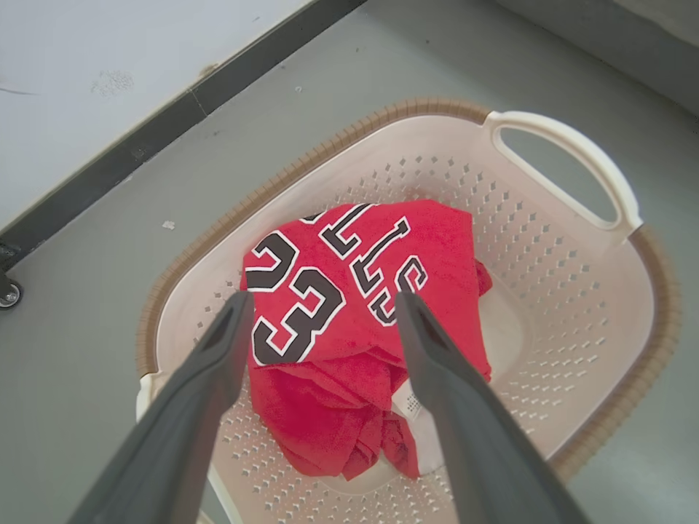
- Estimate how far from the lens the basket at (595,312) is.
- Approx. 23.9 centimeters.
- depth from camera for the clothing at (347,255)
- Approx. 25.1 centimeters.
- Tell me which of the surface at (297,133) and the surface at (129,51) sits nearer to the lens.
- The surface at (129,51).
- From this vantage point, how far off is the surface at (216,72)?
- Approx. 45.4 centimeters.
